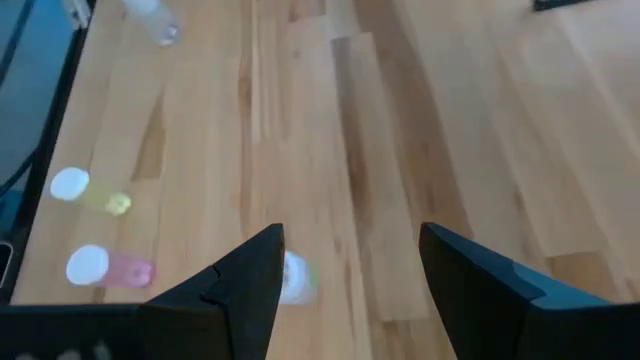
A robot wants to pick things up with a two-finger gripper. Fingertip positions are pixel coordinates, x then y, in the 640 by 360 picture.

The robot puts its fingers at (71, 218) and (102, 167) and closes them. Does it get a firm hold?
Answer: Yes

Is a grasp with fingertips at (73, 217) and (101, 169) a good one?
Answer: Yes

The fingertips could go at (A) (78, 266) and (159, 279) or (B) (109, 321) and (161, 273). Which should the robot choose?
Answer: A

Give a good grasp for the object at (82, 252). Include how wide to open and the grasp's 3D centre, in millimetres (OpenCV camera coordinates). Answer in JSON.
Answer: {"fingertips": [[105, 303], [129, 240]], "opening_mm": 48, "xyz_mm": [-160, 69, 248]}

